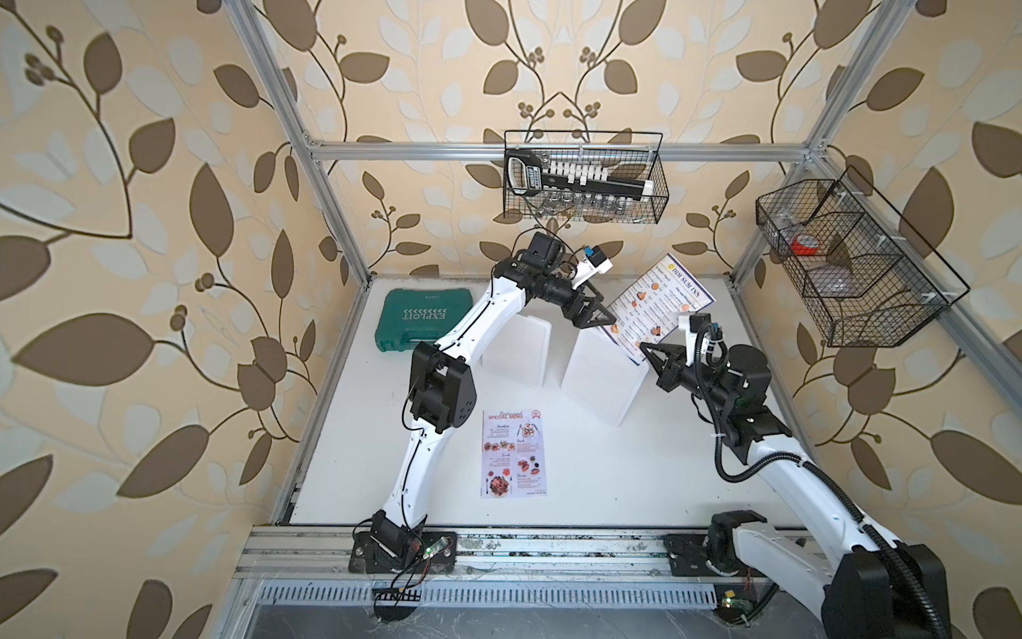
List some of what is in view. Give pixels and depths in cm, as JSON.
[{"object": "pink special menu sheet", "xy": [513, 455], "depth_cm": 88.1}, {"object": "red object in basket", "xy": [799, 248], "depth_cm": 82.5}, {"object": "black tool in basket", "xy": [528, 170], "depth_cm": 85.1}]
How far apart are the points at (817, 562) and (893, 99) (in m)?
0.810
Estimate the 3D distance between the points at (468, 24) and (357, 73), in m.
0.256
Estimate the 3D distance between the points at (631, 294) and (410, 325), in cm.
58.8
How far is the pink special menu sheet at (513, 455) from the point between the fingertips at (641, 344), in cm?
37.6
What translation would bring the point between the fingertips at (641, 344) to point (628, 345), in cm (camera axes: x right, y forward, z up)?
-2.0, 1.6, -0.4
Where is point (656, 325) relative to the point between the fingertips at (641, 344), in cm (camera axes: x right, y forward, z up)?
2.4, -2.0, 3.7
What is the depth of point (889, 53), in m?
0.754
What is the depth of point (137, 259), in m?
0.559
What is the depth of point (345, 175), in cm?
100.4
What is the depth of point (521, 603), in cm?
70.8
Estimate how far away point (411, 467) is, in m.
0.630
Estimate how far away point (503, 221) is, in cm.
110.5
